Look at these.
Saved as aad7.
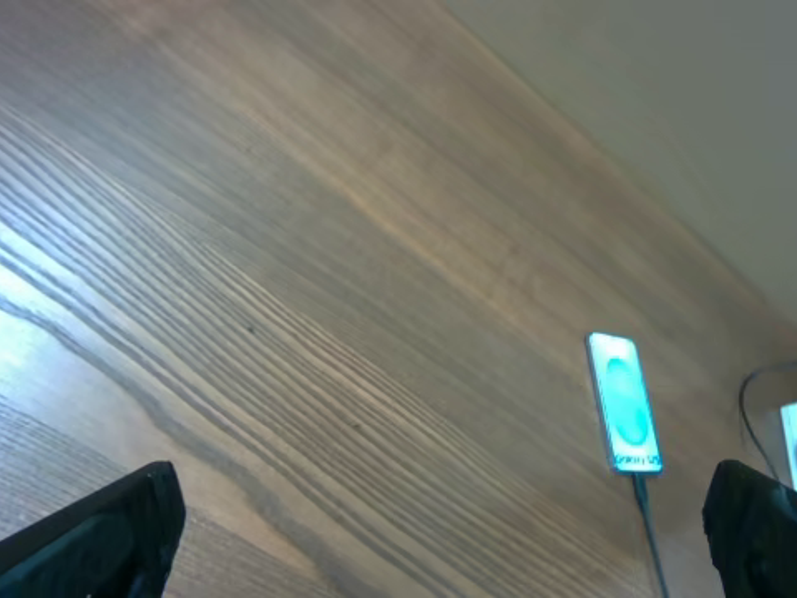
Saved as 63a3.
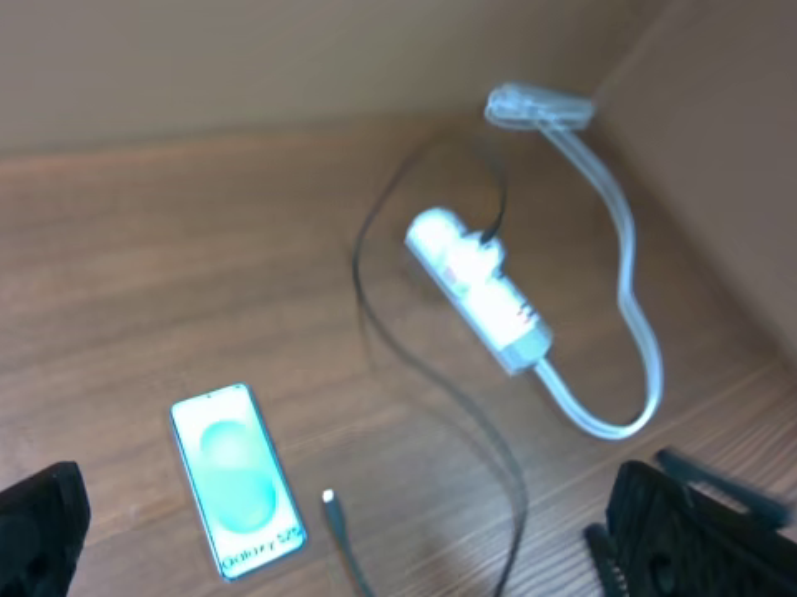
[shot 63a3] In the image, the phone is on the left.
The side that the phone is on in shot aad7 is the right.
